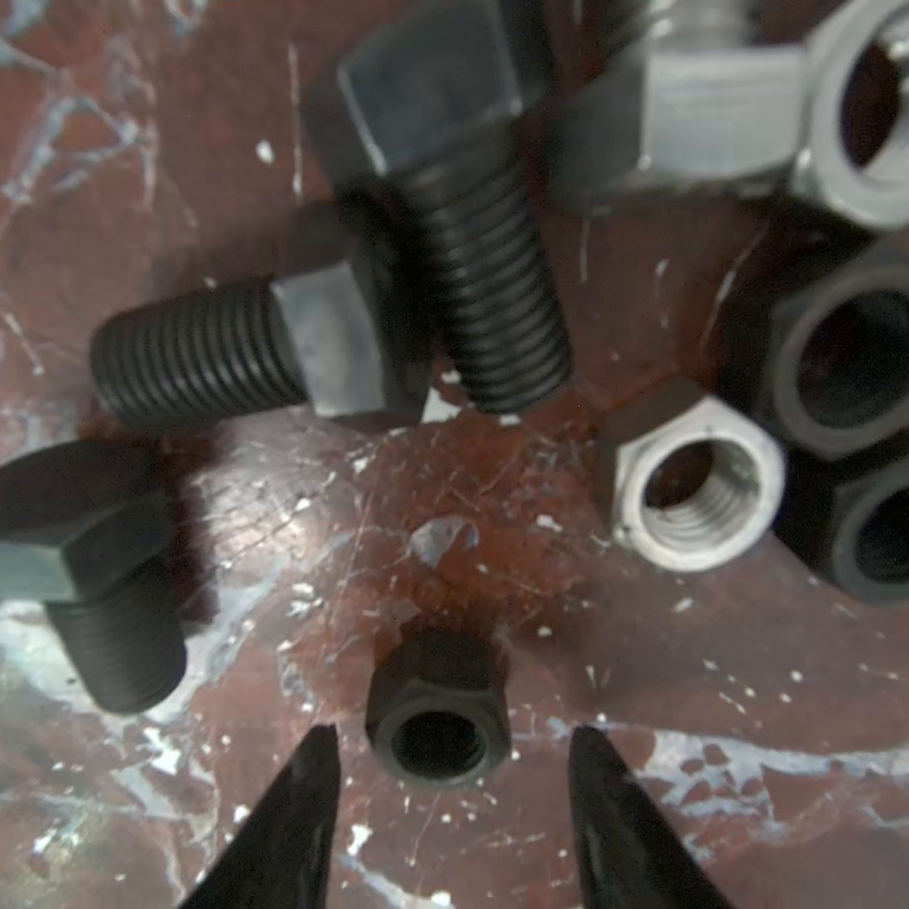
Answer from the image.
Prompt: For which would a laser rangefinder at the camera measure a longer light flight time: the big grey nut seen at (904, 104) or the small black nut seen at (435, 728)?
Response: The small black nut.

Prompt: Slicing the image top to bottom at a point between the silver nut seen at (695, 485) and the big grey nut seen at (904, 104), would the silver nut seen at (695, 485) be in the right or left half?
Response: Left.

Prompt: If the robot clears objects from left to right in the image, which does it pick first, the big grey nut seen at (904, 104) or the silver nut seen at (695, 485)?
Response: The silver nut.

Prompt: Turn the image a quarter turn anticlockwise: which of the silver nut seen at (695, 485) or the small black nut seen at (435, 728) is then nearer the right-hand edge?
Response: The small black nut.

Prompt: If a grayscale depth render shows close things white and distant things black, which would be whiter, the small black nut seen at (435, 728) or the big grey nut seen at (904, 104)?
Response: The big grey nut.

